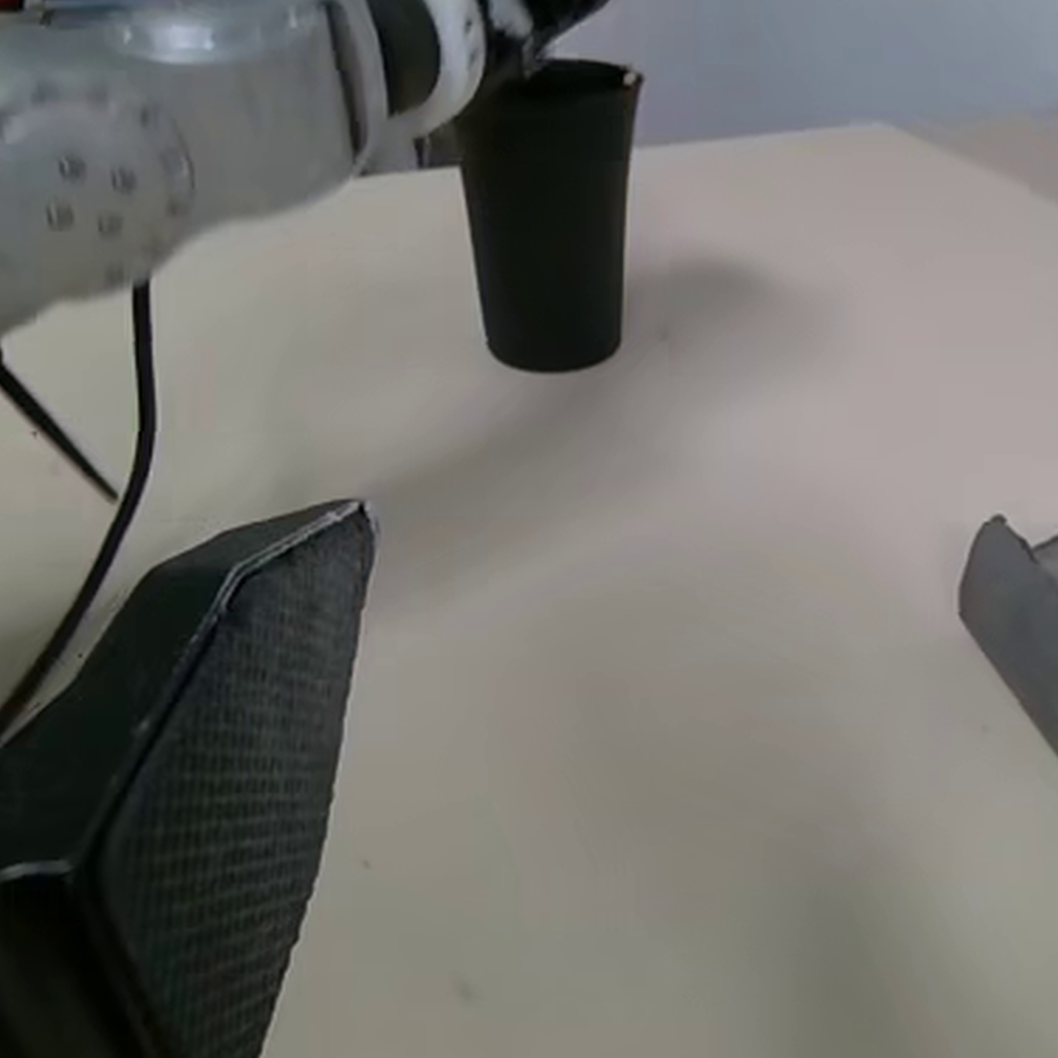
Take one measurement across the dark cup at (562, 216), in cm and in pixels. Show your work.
True span ≈ 6.4 cm
Endpoints: (468, 209), (625, 222)
Span in the image = √((625 - 468)² + (222 - 209)²) = 158 px
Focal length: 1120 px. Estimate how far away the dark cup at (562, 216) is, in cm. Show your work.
Distance from the camera = focal length · true span / span in the image = 1120 · 6.4 / 158 = 45.4 cm
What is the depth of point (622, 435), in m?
0.43
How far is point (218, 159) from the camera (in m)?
0.27
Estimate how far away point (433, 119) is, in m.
0.33
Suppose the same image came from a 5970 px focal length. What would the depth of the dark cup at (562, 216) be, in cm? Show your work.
Distance from the camera = focal length · true span / span in the image = 5970 · 6.4 / 158 = 241.8 cm
